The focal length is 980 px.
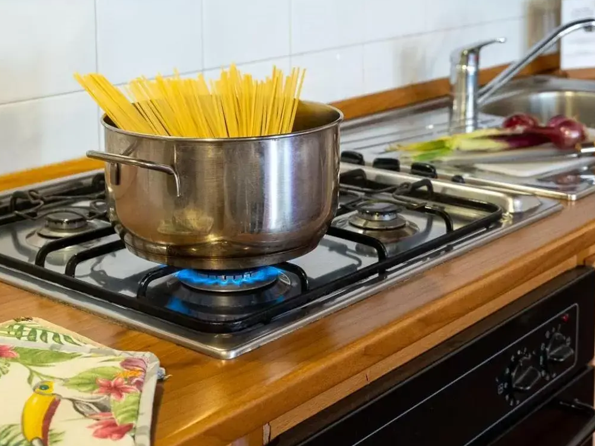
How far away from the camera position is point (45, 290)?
3.18 ft

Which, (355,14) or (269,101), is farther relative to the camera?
(355,14)

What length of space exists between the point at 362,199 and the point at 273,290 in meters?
0.33

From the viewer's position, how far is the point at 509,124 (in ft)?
5.42

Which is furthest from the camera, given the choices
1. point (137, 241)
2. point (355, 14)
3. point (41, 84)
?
point (355, 14)

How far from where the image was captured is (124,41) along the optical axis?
1398 mm

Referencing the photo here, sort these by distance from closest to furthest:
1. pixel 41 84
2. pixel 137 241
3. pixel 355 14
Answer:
1. pixel 137 241
2. pixel 41 84
3. pixel 355 14

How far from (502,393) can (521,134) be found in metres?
0.62

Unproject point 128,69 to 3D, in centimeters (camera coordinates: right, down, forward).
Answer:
(-24, -22, 141)

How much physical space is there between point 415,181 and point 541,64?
1.12 m

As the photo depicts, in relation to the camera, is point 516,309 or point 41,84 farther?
point 41,84

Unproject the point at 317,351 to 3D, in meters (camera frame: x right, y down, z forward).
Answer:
(0.02, 0.11, 0.83)

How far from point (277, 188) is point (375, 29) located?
105 centimetres

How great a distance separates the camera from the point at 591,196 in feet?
4.32

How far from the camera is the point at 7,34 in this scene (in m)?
1.25

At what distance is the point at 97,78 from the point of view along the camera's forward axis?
3.09 ft

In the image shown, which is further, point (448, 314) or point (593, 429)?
point (593, 429)

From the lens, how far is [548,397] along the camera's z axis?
3.79 ft

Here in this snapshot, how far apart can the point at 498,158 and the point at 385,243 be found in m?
0.46

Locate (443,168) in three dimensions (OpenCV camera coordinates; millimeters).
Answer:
(221, -83, 1483)

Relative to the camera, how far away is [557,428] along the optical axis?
45.7 inches

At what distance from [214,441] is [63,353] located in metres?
0.14

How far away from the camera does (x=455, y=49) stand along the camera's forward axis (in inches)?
80.5
